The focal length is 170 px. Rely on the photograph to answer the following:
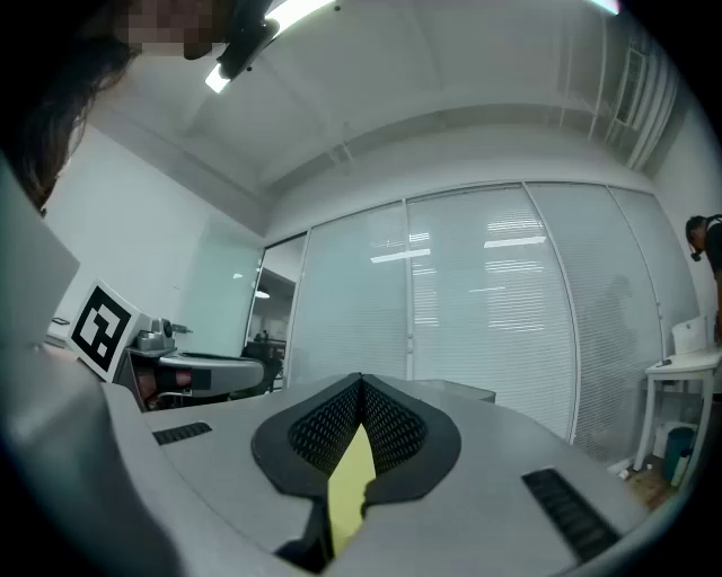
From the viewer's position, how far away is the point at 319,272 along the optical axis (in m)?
1.571

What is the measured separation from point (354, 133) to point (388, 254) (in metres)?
1.581

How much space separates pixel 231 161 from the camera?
172.9 centimetres

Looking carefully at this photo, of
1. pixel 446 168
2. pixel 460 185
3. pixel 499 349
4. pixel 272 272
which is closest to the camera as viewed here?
pixel 499 349

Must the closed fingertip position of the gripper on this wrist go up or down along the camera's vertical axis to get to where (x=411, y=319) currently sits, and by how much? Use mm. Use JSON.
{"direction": "down", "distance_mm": 148}

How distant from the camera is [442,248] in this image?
3.777 ft

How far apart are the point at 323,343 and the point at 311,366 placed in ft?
0.746

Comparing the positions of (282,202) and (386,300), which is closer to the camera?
(386,300)

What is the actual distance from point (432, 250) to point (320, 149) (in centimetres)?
187.1

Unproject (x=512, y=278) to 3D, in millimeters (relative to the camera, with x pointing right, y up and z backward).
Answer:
(961, 64, -880)

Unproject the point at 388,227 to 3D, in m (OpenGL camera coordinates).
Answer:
(0.227, 0.531, -1.403)

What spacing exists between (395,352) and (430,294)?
1.475 ft

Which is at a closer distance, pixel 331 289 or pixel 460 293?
pixel 460 293

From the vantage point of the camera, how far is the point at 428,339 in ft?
3.333

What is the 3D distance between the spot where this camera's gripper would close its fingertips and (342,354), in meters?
1.216

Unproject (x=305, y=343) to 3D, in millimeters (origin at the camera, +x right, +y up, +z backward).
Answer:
(-494, -471, -1400)

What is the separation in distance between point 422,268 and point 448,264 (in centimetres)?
18.4

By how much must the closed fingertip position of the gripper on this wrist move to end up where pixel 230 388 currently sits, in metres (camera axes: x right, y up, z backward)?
(-0.114, -0.039, -0.015)

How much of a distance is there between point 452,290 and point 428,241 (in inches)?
16.46

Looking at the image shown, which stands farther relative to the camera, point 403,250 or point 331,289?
point 331,289

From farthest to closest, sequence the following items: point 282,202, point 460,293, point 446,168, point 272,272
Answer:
1. point 282,202
2. point 272,272
3. point 446,168
4. point 460,293

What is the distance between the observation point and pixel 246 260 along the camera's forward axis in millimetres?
1952

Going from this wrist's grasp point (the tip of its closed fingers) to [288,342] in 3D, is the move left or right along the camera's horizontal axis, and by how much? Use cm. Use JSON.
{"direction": "left", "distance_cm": 67.1}

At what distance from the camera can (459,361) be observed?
0.894 meters

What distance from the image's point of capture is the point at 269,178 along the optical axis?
81.62 inches

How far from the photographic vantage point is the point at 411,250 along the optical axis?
4.117 feet

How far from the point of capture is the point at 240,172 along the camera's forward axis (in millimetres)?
1883
